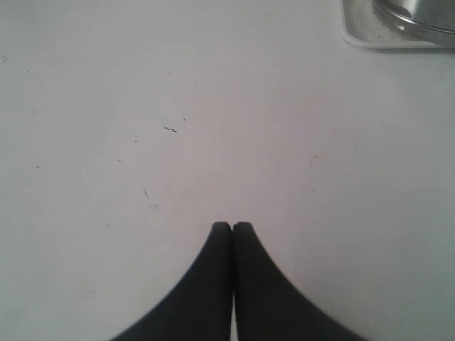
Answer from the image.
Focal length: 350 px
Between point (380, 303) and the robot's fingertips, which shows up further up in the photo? The robot's fingertips.
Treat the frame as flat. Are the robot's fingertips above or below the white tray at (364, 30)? Below.
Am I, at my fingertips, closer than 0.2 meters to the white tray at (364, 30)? No.
